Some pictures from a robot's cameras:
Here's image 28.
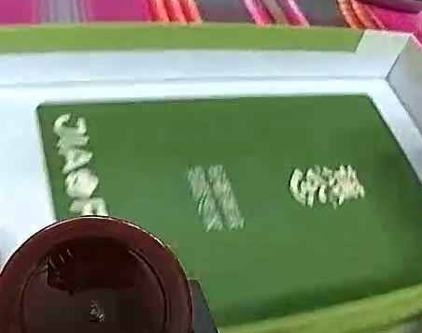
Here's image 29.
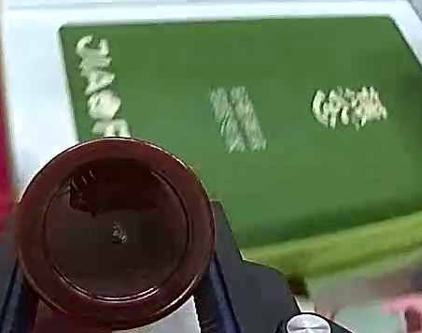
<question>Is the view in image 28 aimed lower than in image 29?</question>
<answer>no</answer>
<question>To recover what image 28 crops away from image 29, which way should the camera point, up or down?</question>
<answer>down</answer>
